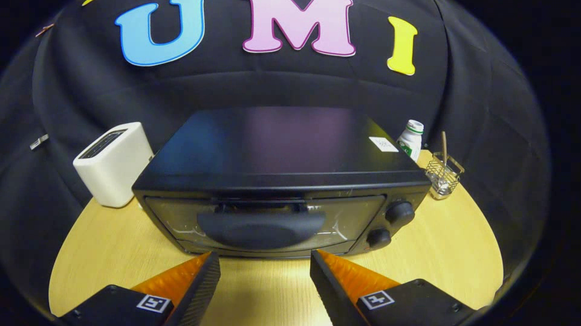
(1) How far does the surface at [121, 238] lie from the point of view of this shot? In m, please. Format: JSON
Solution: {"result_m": 0.261}
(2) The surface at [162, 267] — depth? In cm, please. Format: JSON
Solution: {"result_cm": 23.4}
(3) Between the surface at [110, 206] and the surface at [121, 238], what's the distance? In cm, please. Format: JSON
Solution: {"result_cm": 12.4}
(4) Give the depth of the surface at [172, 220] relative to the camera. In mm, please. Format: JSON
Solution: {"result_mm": 179}
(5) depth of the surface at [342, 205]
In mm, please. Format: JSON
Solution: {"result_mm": 179}
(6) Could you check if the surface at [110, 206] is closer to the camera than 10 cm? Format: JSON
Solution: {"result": false}
